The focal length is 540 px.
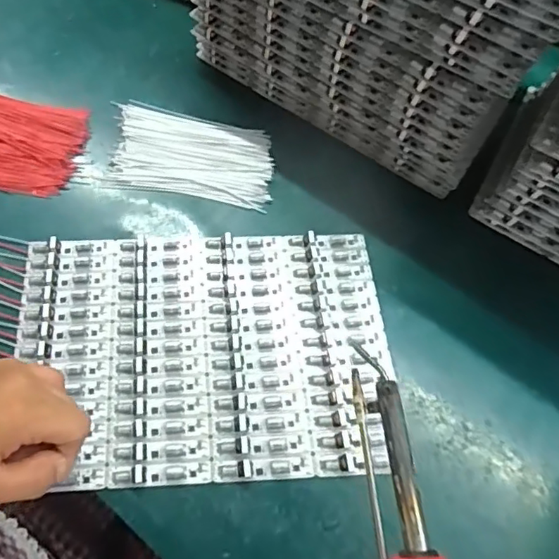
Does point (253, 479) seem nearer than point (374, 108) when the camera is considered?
Yes

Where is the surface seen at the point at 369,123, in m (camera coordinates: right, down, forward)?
(0.083, -0.147, 0.503)

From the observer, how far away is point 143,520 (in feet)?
1.313

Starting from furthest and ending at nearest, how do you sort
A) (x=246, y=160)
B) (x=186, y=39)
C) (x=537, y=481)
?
(x=186, y=39)
(x=246, y=160)
(x=537, y=481)

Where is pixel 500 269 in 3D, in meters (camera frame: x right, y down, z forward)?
(0.197, -0.013, 0.529)

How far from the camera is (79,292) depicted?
44.3 centimetres

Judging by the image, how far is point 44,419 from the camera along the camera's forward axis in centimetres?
32.0

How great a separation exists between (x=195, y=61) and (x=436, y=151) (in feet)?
0.906

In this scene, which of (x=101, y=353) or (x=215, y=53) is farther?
(x=215, y=53)

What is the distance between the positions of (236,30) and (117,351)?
0.326 meters

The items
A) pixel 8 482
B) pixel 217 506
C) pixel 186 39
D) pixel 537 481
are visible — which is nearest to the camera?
pixel 8 482

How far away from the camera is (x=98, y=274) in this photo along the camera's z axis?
0.453m

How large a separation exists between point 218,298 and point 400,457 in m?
0.195

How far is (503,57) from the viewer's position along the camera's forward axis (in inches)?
15.38

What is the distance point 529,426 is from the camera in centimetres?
48.0

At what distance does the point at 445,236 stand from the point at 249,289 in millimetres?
198

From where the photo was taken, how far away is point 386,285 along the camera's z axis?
0.502 metres

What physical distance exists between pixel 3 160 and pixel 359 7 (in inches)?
13.61

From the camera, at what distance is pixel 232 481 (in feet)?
1.369

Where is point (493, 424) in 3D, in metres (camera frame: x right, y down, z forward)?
(0.163, 0.108, 0.476)

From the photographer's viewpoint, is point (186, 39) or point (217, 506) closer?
point (217, 506)

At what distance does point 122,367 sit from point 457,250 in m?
0.320

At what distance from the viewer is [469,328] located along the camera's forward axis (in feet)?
1.660
